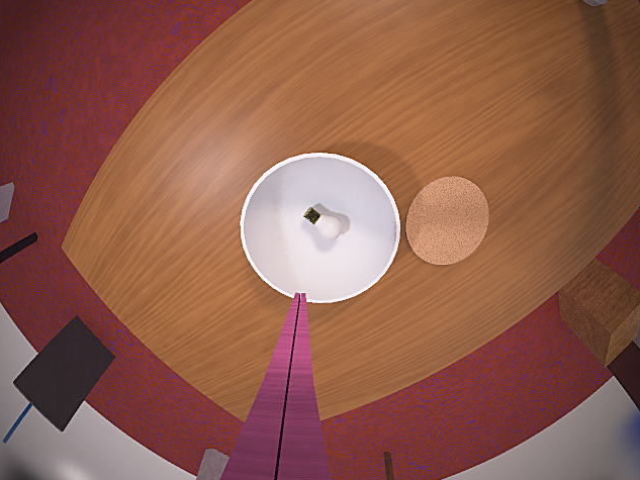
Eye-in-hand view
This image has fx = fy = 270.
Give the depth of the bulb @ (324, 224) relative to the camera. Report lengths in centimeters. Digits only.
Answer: 24.2
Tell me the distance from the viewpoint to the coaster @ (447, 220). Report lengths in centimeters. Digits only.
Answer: 25.6
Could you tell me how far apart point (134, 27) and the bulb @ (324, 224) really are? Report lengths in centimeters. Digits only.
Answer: 158.3
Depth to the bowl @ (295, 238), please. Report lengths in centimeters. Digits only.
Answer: 26.8
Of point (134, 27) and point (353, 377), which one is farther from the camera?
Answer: point (134, 27)
